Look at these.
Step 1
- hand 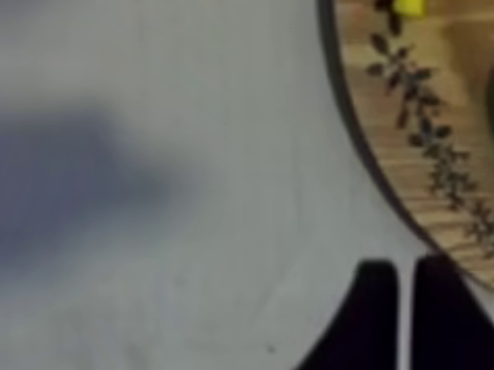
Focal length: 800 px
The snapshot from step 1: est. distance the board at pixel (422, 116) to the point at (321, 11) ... 6cm
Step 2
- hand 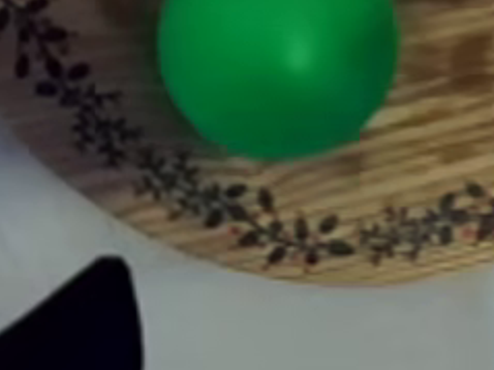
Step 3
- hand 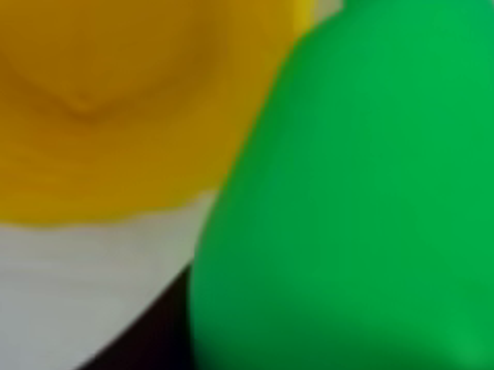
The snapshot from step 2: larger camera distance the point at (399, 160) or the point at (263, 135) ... The point at (399, 160)
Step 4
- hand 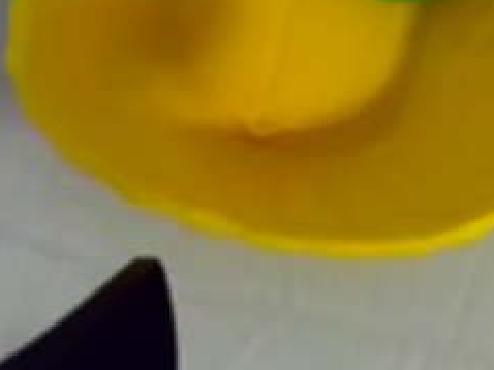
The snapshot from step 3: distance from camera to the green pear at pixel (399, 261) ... 10cm
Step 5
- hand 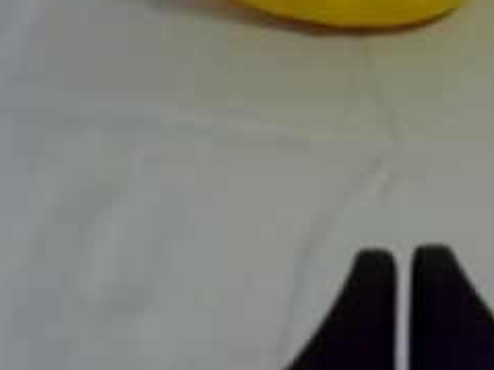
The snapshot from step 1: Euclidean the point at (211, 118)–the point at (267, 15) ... 5cm
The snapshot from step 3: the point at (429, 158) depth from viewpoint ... 10cm
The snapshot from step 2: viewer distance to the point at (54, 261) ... 30cm
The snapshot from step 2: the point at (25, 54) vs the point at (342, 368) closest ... The point at (25, 54)
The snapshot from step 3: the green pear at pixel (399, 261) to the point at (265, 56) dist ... 18cm
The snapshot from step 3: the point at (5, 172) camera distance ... 29cm
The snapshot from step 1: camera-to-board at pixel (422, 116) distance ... 34cm
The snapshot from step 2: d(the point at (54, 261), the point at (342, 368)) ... 12cm
